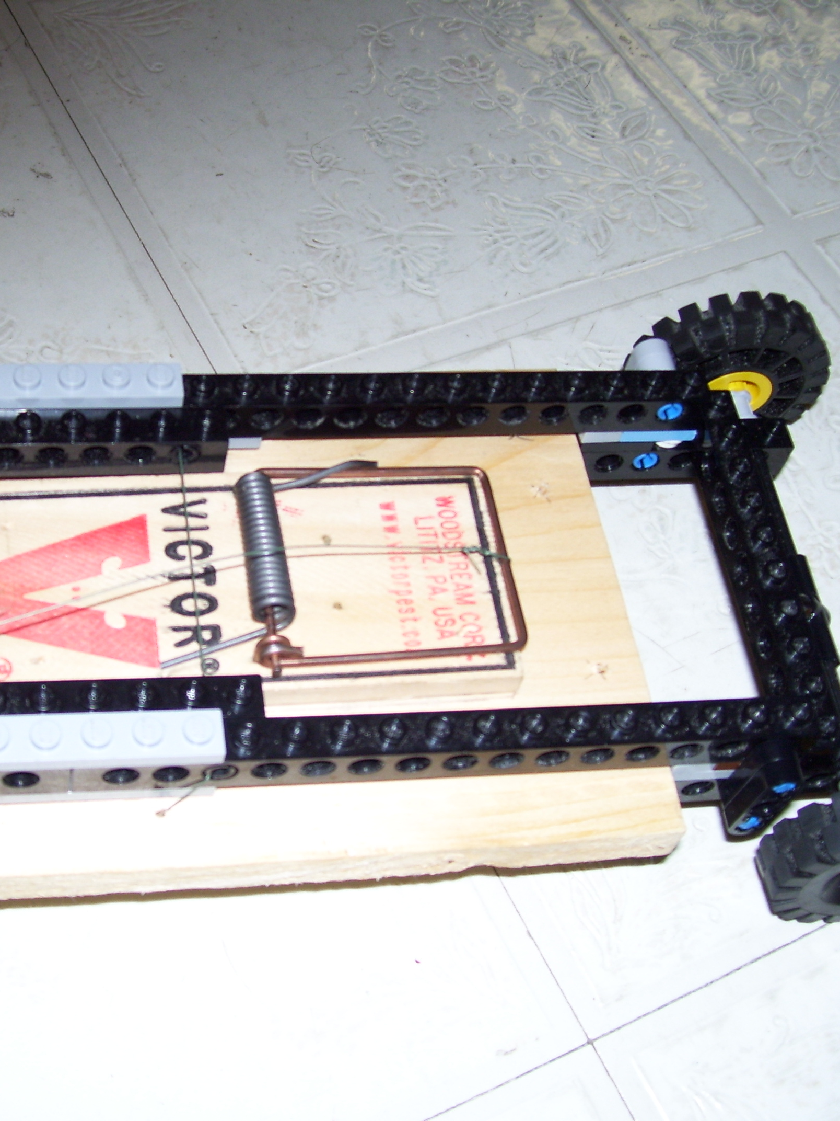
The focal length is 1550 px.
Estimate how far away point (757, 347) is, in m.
0.33
